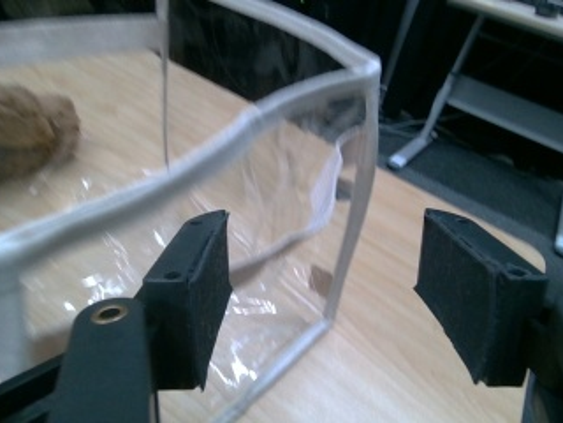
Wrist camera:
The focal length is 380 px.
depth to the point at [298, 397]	280 mm.
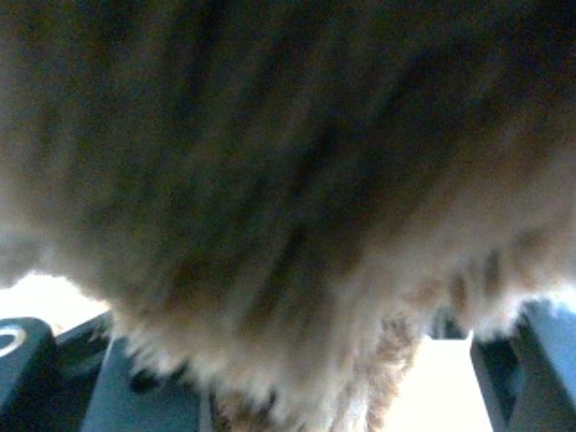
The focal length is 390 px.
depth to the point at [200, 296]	55 mm.
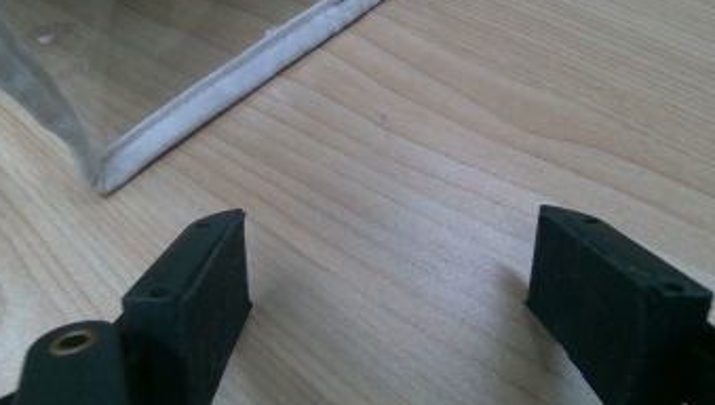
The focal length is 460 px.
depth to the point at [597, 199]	121 mm.
